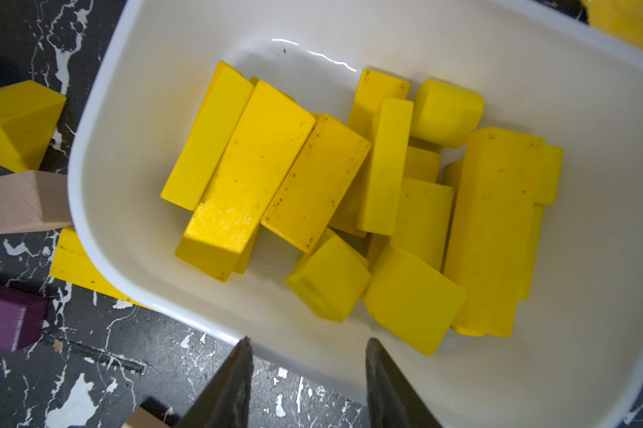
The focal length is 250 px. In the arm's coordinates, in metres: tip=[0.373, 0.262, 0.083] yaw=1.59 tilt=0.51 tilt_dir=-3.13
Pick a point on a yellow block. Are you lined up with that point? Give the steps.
Yellow block: pixel (297, 215)
Where the gripper would land: (311, 335)
Gap right in the picture ≈ -0.007 m
Gap up in the picture ≈ 0.050 m
Picture right, in the arm's axes = (cos(yaw), sin(yaw)) = (cos(1.59), sin(1.59)) = (-0.019, 1.000)
Picture up, in the arm's axes = (-sin(yaw), cos(yaw)) = (-1.000, -0.019)
Move = gap right × picture right + gap up × picture up = -0.007 × (-0.019, 1.000) + 0.050 × (-1.000, -0.019) = (-0.050, -0.008) m
Target = tip + move = (0.373, 0.262) + (-0.050, -0.008) = (0.323, 0.254) m
Length of the move = √((-0.050)² + (-0.008)²) = 0.051 m
Lined up (within 0.02 m)? 0.051 ≥ 0.02, so no
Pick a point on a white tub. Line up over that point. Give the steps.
White tub: pixel (566, 84)
Where the gripper would land: (311, 335)
Gap right in the picture ≈ 0.118 m
Gap up in the picture ≈ 0.108 m
Picture right, in the arm's axes = (cos(yaw), sin(yaw)) = (cos(1.59), sin(1.59)) = (-0.019, 1.000)
Picture up, in the arm's axes = (-sin(yaw), cos(yaw)) = (-1.000, -0.019)
Move = gap right × picture right + gap up × picture up = 0.118 × (-0.019, 1.000) + 0.108 × (-1.000, -0.019) = (-0.110, 0.116) m
Target = tip + move = (0.373, 0.262) + (-0.110, 0.116) = (0.263, 0.378) m
Length of the move = √((-0.110)² + 0.116²) = 0.160 m
Lined up to begin with (within 0.02 m)? 0.160 ≥ 0.02, so no
